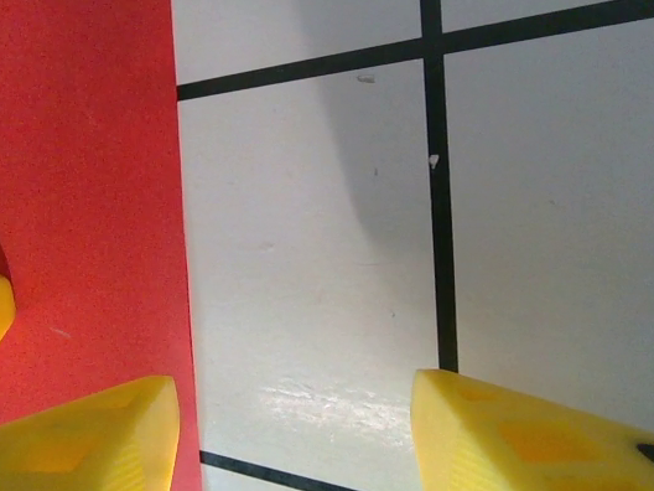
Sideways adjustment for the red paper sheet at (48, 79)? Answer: Left by 2.9 in.
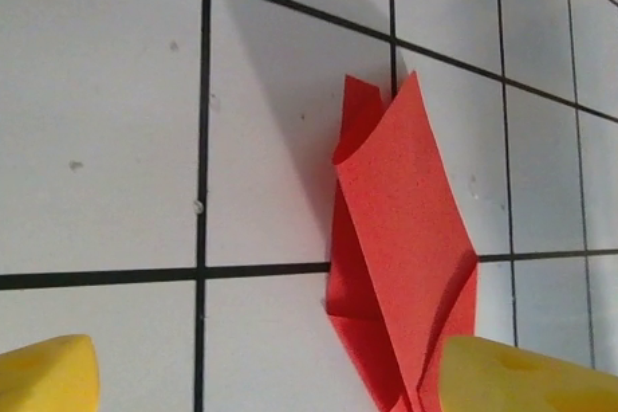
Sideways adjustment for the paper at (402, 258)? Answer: Right by 2.3 in.
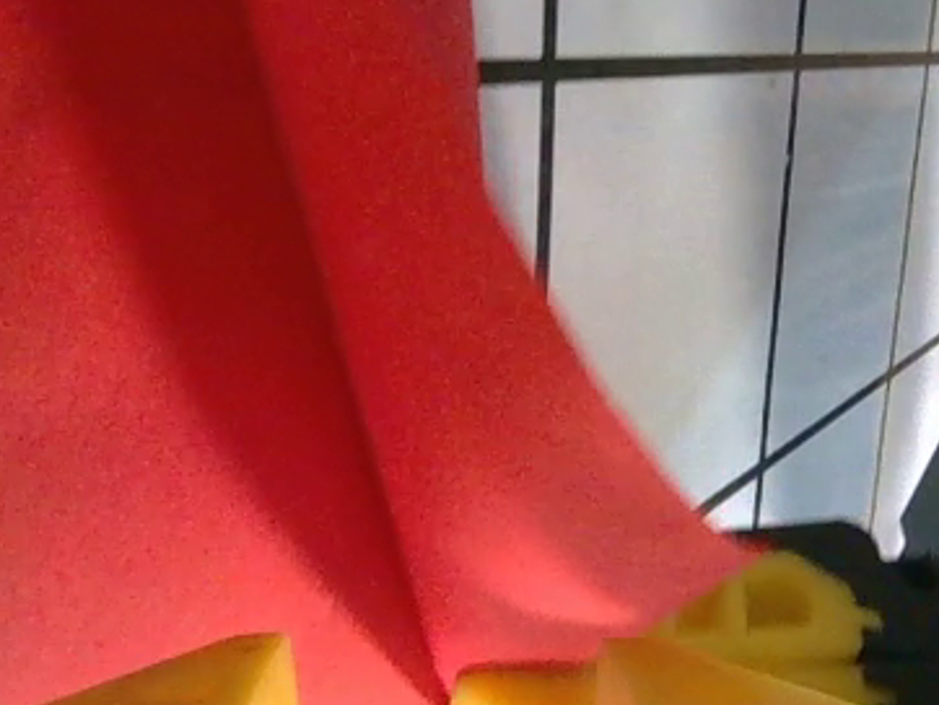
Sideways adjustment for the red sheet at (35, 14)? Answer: Left by 1.5 in.
